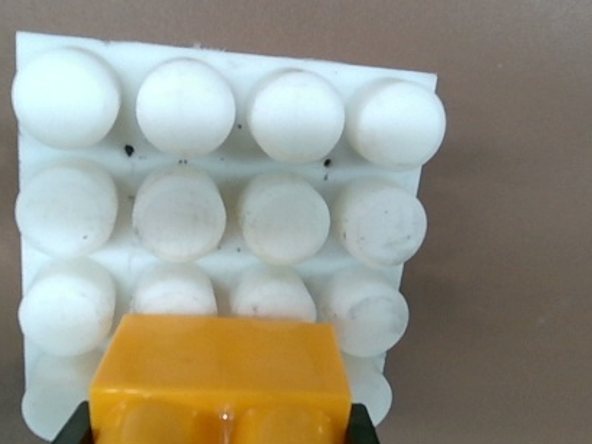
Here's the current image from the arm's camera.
depth to the small orange-yellow block at pixel (x=220, y=420):
13.1 centimeters
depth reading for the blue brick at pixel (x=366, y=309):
Not in frame
the spot at pixel (x=355, y=109) depth value:
17.1 centimeters
